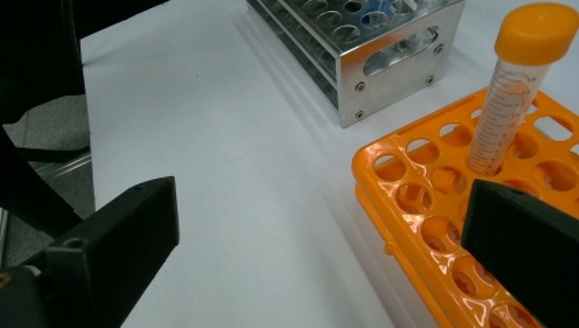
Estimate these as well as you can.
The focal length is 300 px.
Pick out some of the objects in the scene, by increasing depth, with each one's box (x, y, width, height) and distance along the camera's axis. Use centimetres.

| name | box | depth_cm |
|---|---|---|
| orange tube rack | [352, 89, 227, 239] | 16.3 |
| metal test tube rack | [247, 0, 217, 127] | 20.3 |

